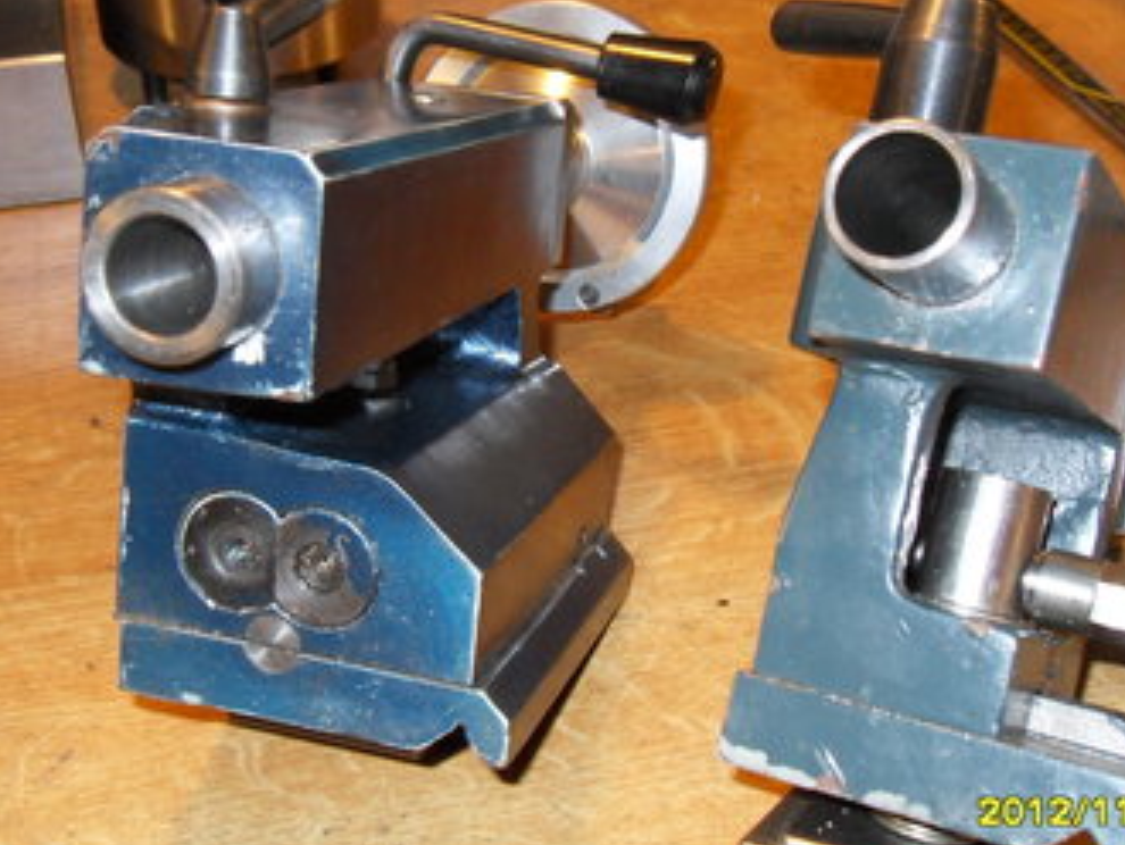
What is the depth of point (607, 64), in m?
0.33
